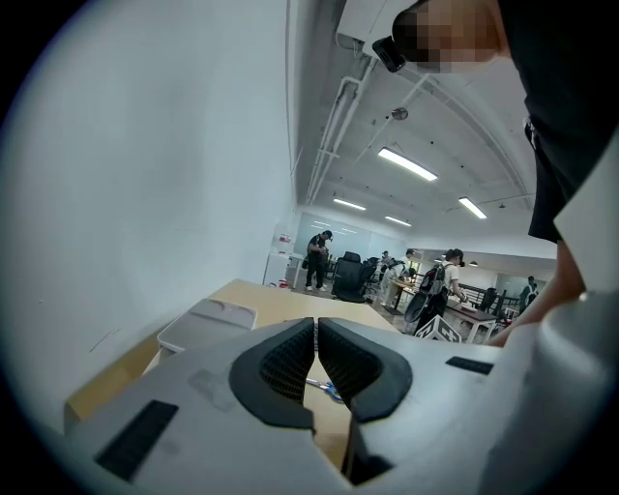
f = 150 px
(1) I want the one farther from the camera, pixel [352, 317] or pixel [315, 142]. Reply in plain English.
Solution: It's pixel [315, 142].
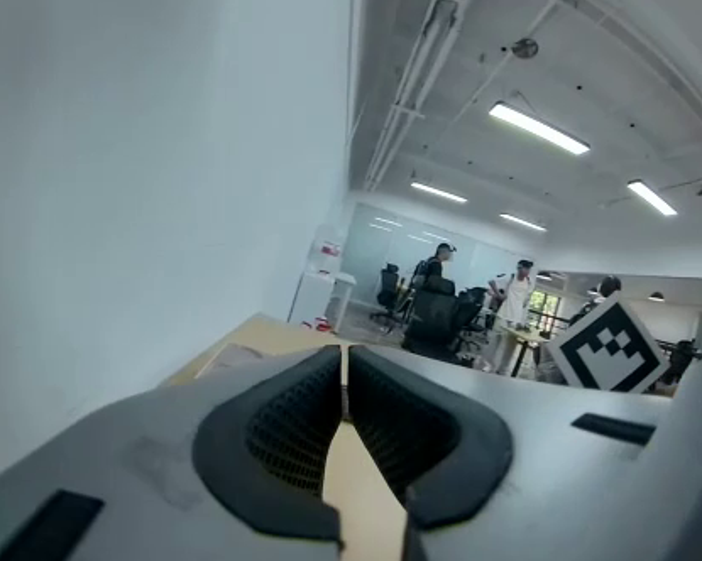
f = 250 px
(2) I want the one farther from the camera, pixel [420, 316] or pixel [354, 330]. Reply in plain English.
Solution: It's pixel [354, 330].
